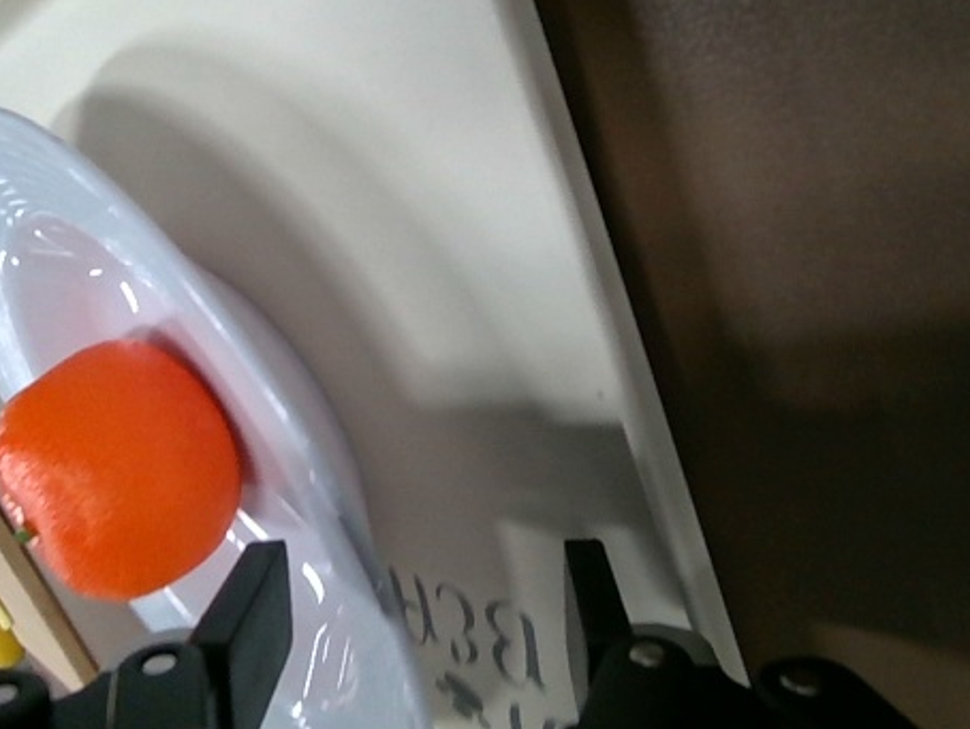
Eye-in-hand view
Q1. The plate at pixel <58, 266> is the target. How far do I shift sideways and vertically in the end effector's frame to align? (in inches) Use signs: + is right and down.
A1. [-4, -2]

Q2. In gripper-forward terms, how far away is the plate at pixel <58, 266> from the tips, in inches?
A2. 3

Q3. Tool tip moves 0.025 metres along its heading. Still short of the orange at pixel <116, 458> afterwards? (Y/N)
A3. Y

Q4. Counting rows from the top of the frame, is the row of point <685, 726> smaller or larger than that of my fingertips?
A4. larger

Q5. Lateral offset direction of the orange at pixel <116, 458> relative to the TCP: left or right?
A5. left

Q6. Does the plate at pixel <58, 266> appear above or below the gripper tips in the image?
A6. above

